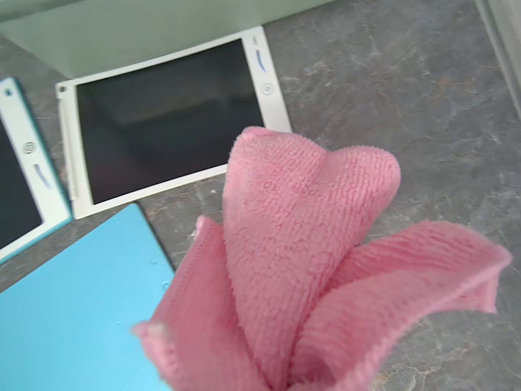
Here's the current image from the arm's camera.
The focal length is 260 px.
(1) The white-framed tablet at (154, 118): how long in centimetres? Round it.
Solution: About 26 cm, I think.
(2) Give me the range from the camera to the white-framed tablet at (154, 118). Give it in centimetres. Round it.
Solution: The white-framed tablet at (154, 118) sits about 30 cm away.
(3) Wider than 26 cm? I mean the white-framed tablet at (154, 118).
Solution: No.
